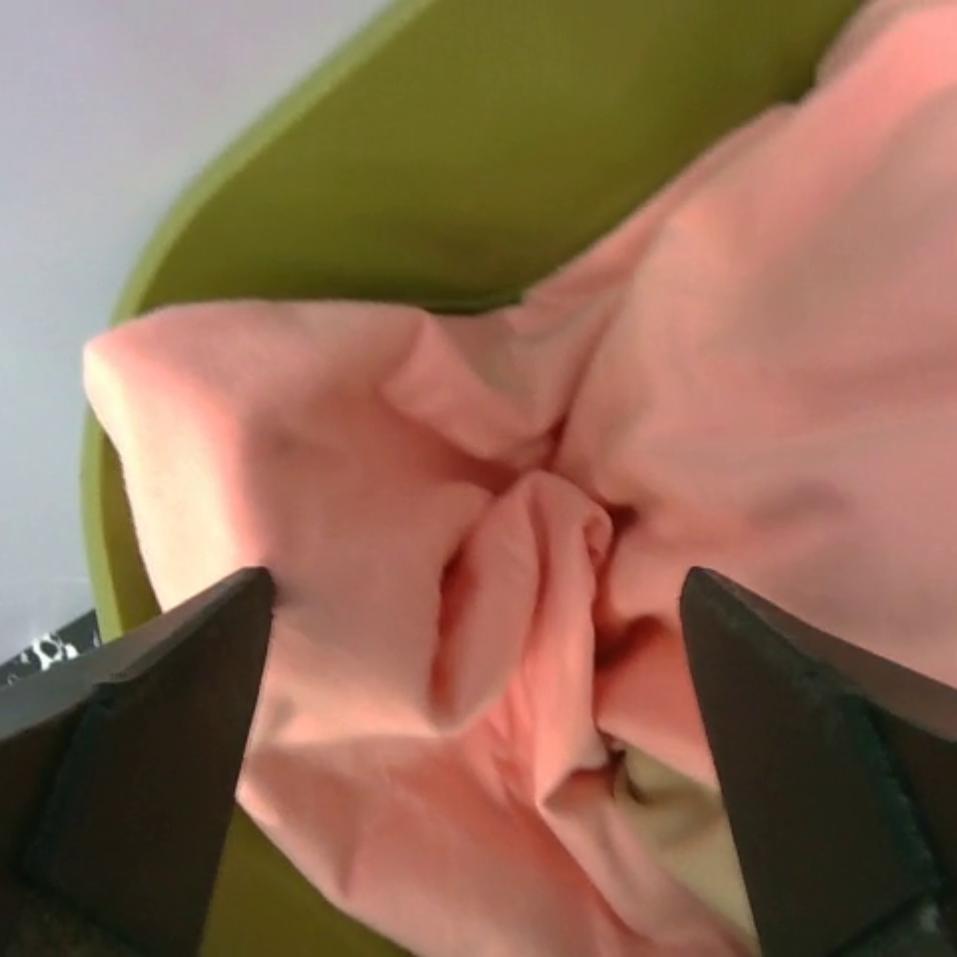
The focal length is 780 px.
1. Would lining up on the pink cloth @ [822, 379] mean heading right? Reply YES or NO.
YES
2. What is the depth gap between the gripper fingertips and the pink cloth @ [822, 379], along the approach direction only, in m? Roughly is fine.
roughly 0.05 m
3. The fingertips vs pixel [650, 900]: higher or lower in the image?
higher
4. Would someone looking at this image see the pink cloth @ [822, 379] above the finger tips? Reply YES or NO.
YES
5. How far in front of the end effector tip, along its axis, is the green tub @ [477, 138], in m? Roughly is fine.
roughly 0.10 m
